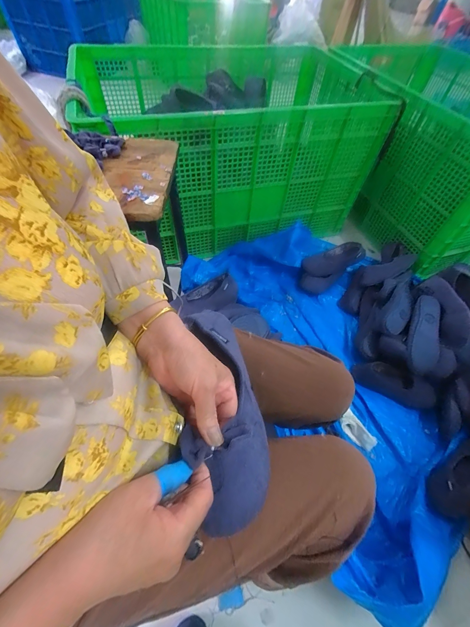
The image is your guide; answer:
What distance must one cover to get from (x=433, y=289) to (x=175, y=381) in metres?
0.96

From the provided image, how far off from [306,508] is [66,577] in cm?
22.9

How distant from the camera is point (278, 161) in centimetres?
92.0

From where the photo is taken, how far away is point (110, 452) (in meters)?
0.22

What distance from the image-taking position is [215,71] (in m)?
1.14

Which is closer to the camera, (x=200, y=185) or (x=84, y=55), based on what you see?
(x=200, y=185)

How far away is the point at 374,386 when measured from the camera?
2.847 feet

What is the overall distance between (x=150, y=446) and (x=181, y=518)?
0.07 meters

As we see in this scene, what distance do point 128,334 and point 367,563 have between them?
729 mm

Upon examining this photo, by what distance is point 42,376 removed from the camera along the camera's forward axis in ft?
0.50

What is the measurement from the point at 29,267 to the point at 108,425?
0.13 m

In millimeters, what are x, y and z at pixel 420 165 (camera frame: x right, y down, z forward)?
(748, -597, 1076)

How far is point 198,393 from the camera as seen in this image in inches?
10.45

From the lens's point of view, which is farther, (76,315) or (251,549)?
(251,549)

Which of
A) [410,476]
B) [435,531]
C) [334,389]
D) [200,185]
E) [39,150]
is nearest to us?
[39,150]

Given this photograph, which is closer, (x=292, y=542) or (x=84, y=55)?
(x=292, y=542)

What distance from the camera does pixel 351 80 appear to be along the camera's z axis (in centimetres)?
112.2

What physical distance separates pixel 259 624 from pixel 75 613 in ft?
2.10

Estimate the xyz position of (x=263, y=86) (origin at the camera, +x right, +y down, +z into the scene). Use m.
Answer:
(0.127, -1.002, 1.182)

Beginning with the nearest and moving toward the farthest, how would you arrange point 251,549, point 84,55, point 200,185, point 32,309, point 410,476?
point 32,309 < point 251,549 < point 410,476 < point 200,185 < point 84,55

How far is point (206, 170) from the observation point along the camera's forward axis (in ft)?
2.83

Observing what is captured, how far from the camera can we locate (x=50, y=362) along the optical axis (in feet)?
0.50

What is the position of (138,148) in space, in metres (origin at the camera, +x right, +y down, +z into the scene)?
(-0.227, -0.388, 0.626)
